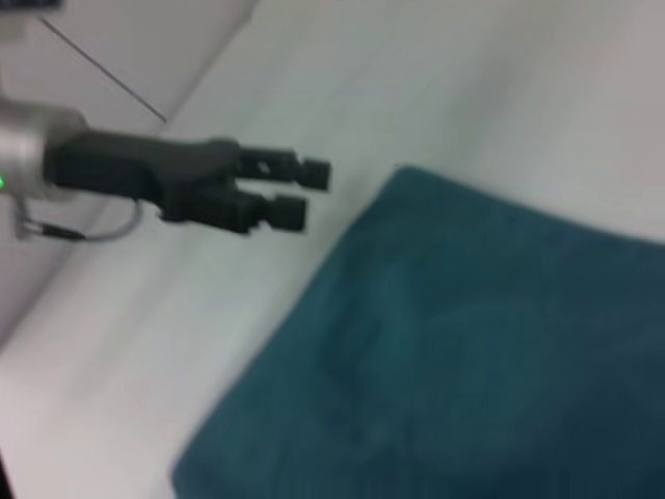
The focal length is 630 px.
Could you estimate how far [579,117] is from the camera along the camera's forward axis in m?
0.339

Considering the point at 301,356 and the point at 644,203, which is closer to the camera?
the point at 644,203

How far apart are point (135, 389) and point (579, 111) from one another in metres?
0.375

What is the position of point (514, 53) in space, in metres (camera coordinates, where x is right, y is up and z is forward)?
(0.114, 0.129, 0.412)

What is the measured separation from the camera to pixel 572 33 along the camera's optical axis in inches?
15.11

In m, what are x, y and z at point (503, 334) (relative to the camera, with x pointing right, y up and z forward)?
(0.075, -0.037, 0.287)

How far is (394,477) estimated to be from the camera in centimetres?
28.2

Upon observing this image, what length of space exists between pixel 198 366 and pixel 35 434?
0.231 m

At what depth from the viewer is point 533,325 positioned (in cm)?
27.9

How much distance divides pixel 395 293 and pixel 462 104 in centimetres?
14.9

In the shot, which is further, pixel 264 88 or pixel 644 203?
pixel 264 88

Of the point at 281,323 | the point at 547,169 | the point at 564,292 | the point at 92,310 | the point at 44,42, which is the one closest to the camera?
the point at 564,292

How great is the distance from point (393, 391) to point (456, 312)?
0.050 metres

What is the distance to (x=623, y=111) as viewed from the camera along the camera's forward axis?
32.0 cm

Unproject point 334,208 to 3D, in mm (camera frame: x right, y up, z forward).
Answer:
(-3, 32, 452)

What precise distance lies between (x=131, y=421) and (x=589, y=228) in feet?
1.155

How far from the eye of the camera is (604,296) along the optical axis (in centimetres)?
26.4

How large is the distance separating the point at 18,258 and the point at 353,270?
1.947 feet

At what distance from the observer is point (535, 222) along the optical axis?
1.032 feet

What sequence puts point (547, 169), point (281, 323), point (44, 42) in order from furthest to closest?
1. point (44, 42)
2. point (281, 323)
3. point (547, 169)

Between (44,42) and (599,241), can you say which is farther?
(44,42)

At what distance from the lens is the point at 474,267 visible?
0.322m

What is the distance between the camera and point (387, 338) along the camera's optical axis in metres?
0.334
